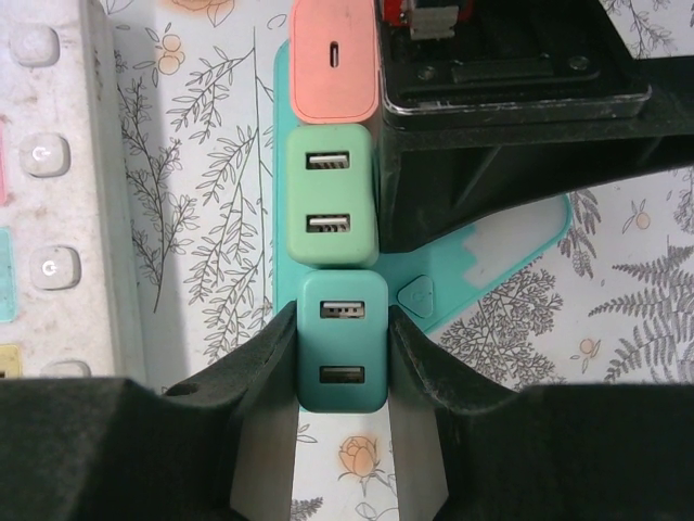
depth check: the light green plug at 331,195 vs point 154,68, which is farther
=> point 154,68
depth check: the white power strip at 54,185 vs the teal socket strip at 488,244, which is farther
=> the teal socket strip
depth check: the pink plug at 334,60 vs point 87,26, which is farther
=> point 87,26
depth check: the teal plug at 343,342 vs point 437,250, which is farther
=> point 437,250
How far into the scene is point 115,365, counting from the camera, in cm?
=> about 15.6 cm
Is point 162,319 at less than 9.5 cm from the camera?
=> no
